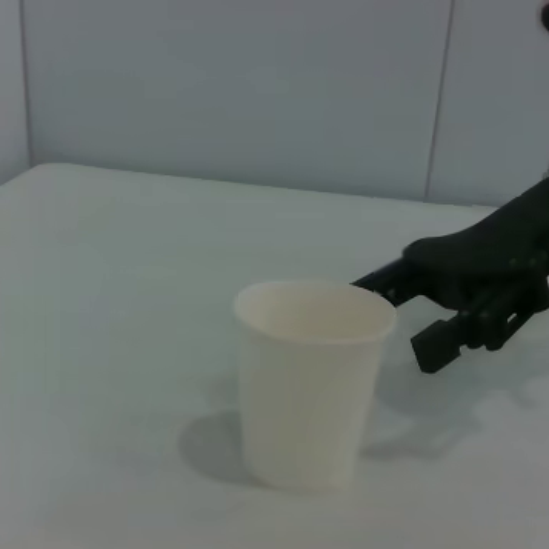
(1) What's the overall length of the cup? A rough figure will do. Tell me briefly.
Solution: At full length, the cup measures close to 97 mm.
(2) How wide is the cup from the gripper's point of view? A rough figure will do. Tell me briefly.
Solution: The real-world width of the cup is close to 59 mm.
